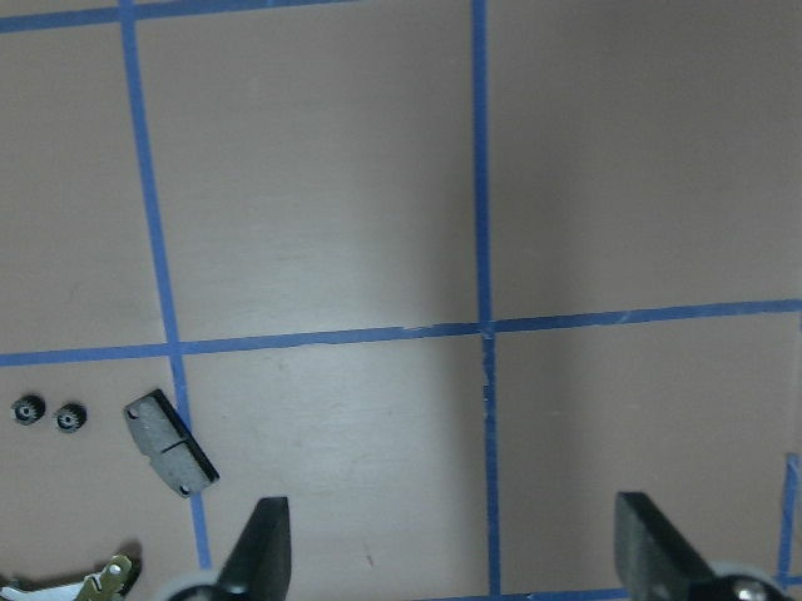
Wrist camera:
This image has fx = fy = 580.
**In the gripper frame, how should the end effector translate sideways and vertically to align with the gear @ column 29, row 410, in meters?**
Left: 0.308 meters / down: 0.059 meters

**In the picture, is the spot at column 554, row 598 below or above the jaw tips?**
Below

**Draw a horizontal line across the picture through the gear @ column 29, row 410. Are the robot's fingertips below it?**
Yes

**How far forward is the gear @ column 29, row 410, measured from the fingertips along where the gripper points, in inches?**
Around 11.3 inches

